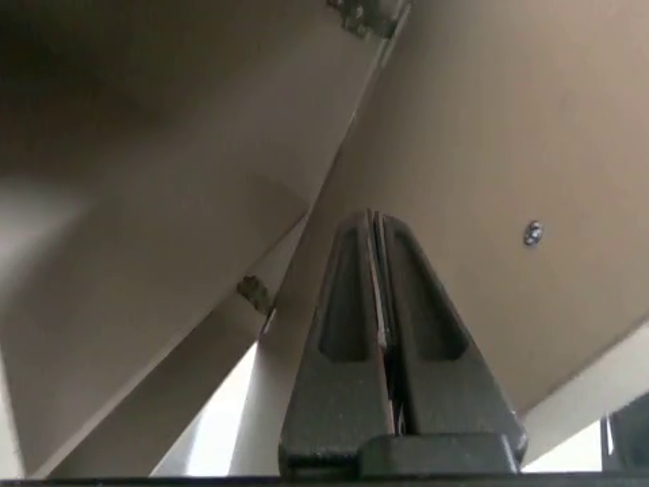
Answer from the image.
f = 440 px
> Judging by depth only, is the surface at 14,333 nearer to the viewer than the surface at 126,206? (yes/no)
Yes
> Need the farther of the surface at 68,48 and the surface at 23,135 from the camera.
surface at 68,48
> In terms of distance from the camera, does the surface at 323,79 exceed the surface at 22,319? (yes/no)
Yes
> the surface at 121,115 further than 21 centimeters from cam
(yes/no)
Yes
